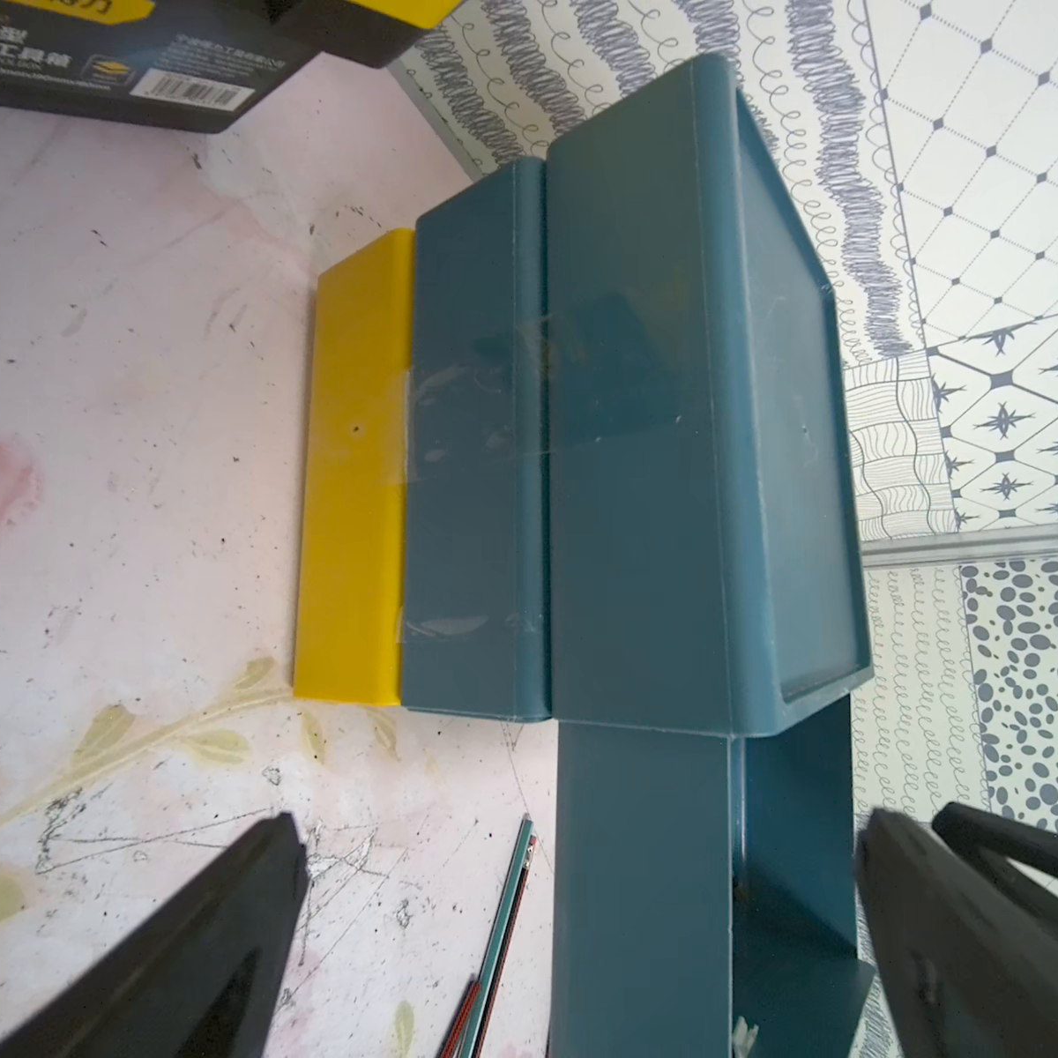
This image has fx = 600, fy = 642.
- The small blue box at <473, 629>: how long? Answer in centimetres.
- about 19.7 cm
- Out of the lowest yellow drawer at <361, 339> and the small blue box at <473, 629>, which is closer in?
- the small blue box
